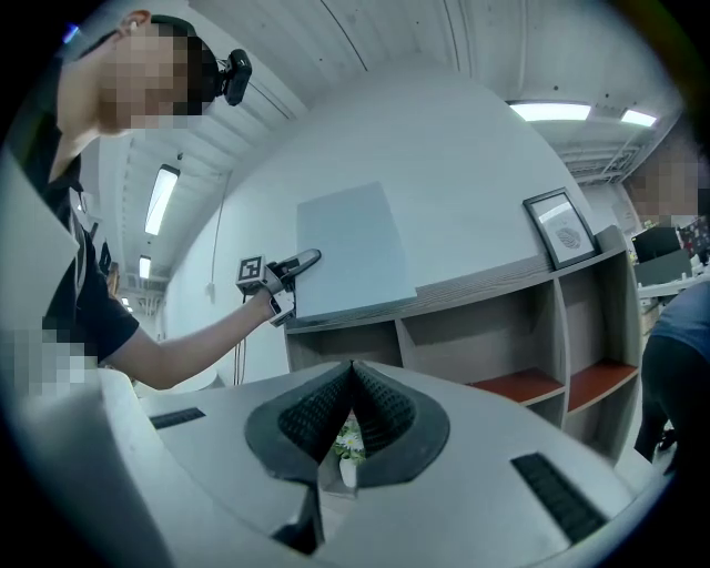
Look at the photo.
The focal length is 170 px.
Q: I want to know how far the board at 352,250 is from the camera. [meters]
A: 0.353 m
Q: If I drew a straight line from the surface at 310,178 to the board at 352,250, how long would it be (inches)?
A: 23.2 in
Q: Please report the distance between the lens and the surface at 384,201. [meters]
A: 0.380 m
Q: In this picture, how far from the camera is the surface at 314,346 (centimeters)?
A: 50.9 cm
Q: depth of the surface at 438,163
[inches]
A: 17.4 in
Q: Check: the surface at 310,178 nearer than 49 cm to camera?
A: No
